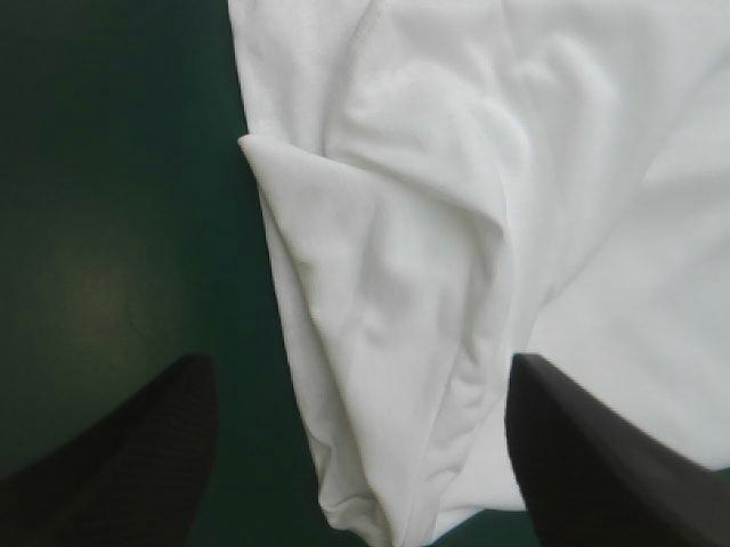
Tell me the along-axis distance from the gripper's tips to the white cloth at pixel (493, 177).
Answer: Approx. 0.150 metres
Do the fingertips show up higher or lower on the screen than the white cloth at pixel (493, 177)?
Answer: Lower
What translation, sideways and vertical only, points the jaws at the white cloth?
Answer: Right by 0.060 metres, up by 0.010 metres
